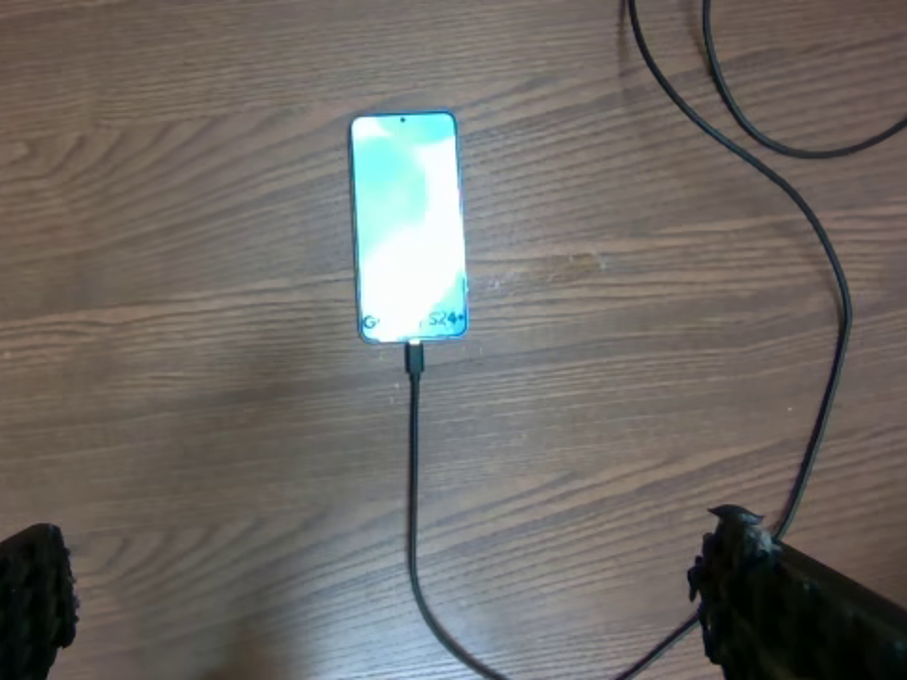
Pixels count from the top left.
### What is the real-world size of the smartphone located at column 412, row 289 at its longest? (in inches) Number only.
6.1

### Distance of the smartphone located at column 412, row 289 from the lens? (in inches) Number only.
16.8

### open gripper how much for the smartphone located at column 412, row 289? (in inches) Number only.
2.9

